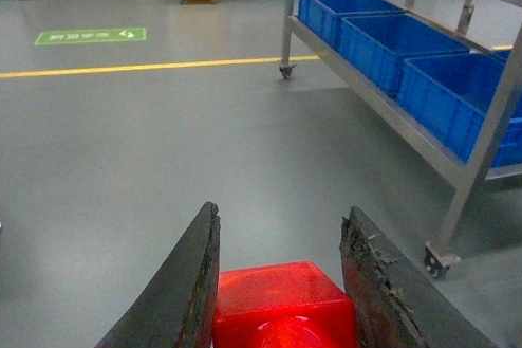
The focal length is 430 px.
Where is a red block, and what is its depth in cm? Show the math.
Location: (284, 318)
Edge pixels: (213, 317), (354, 317)
Size in pixels = 354 - 213 = 141 px
Real size ≈ 2.8 cm
Distance = focal length · real size / size in pixels = 430 · 2.8 / 141 = 8.5 cm
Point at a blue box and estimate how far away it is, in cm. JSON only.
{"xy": [375, 43], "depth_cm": 154.8}
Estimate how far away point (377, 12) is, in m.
1.860
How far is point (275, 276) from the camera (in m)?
0.099
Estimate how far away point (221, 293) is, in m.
0.093
